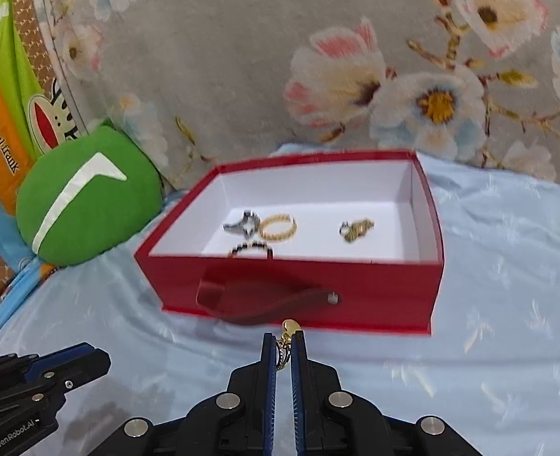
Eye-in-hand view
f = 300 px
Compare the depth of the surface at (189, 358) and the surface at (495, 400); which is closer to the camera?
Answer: the surface at (495, 400)
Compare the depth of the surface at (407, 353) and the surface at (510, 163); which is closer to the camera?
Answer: the surface at (407, 353)
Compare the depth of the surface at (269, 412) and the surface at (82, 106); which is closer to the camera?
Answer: the surface at (269, 412)
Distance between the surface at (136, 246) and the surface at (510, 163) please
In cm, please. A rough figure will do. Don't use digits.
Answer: seventy-four centimetres
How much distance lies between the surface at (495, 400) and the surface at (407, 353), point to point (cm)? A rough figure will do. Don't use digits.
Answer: ten centimetres
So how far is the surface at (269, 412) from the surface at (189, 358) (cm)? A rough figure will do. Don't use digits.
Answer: twenty-four centimetres
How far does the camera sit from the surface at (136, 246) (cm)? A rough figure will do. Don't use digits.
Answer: fifty-two centimetres
